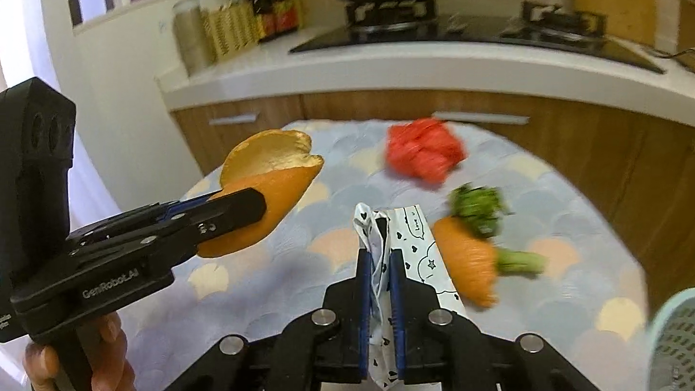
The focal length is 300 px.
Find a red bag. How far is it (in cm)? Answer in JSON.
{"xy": [423, 148], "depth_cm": 31.4}
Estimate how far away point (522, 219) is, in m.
0.269
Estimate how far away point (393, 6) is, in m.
0.597
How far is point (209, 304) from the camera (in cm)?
23.4
